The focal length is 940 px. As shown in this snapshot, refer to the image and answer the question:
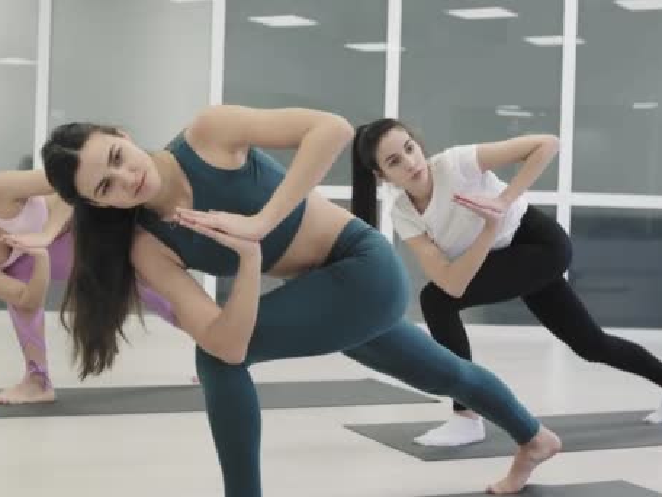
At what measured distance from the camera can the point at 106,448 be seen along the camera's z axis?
2763 mm

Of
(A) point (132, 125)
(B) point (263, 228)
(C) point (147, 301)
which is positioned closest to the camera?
(B) point (263, 228)

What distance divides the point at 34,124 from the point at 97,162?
527 cm

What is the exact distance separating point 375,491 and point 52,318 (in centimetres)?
459

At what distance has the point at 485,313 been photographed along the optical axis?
22.1 feet

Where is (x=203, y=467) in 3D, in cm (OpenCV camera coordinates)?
(-35, 60, 257)

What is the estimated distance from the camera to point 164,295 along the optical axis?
73.9 inches

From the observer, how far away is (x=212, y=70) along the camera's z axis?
669 centimetres

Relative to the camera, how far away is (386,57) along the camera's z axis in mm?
6738

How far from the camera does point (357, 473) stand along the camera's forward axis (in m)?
2.57

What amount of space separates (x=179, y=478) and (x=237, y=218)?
999 millimetres

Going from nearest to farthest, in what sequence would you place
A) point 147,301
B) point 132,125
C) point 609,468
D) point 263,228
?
point 263,228 → point 609,468 → point 147,301 → point 132,125

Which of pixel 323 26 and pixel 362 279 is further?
pixel 323 26

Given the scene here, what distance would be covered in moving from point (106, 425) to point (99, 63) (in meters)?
4.14

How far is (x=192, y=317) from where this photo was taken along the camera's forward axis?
1.81m

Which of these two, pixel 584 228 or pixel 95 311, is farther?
pixel 584 228

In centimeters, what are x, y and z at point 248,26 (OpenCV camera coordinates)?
(-59, -159, 675)

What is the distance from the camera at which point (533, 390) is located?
13.4ft

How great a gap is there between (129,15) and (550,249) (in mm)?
4614

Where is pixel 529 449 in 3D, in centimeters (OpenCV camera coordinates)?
(48, 49, 231)

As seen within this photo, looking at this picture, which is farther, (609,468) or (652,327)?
(652,327)

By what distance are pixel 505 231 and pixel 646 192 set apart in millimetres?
4167

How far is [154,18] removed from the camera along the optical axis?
22.0 feet
